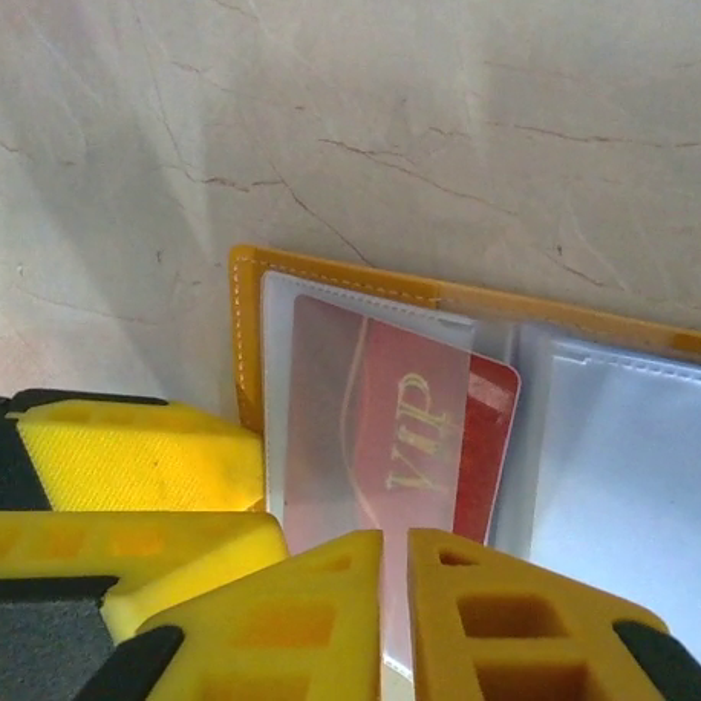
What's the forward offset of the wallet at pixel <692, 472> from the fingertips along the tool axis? About 8mm.
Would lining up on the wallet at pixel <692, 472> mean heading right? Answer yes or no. Yes.
